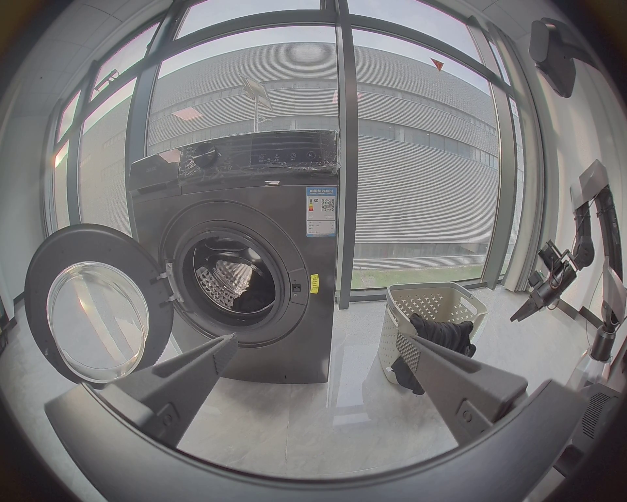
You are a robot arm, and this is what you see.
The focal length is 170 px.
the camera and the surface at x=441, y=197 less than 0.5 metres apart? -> no
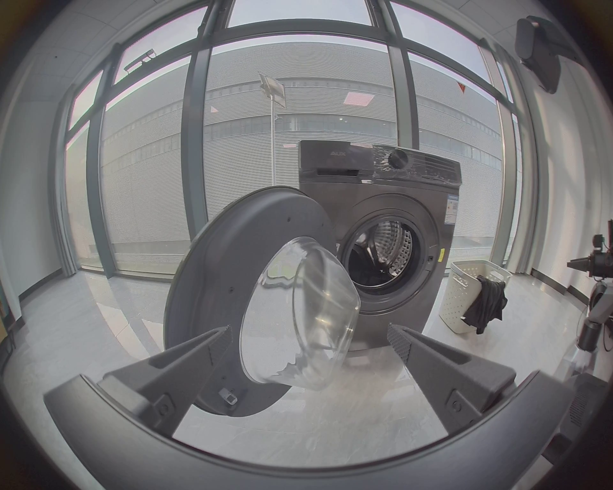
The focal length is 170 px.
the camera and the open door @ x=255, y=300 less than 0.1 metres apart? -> no
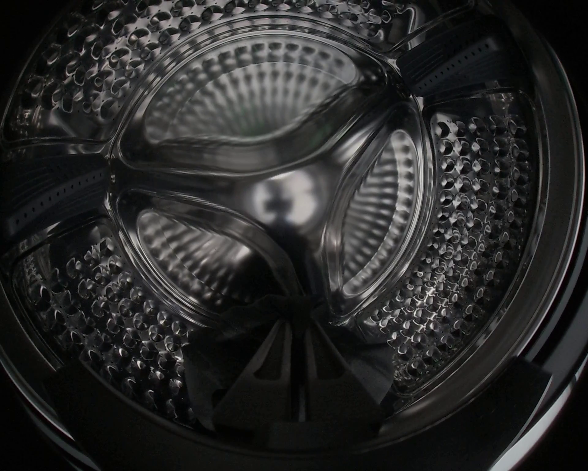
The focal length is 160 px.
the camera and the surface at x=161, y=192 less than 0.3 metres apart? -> yes
